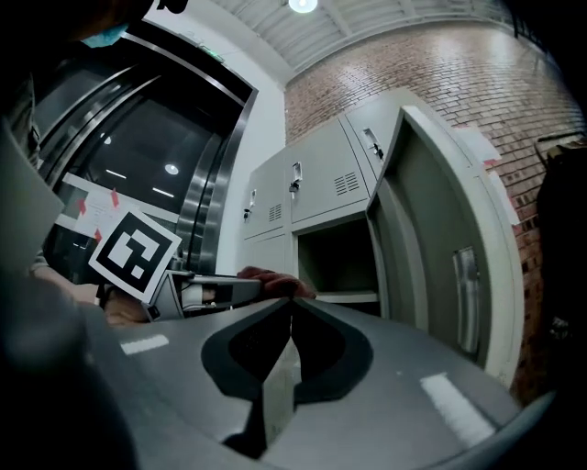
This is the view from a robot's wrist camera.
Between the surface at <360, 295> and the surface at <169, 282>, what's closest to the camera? Out of the surface at <360, 295> and the surface at <169, 282>, closest to the camera is the surface at <169, 282>.
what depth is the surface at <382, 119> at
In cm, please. From where the picture was taken, the surface at <382, 119> is about 34.6 cm away.
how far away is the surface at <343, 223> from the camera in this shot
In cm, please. The distance between the lens and the surface at <343, 223> is 38.3 cm.
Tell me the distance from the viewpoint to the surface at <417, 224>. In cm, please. The estimated depth of the surface at <417, 224> from the camera is 14.7 cm.
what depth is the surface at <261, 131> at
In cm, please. The camera sees the surface at <261, 131> at a depth of 109.4 cm.
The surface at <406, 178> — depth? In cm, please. The surface at <406, 178> sits 15.4 cm from the camera.
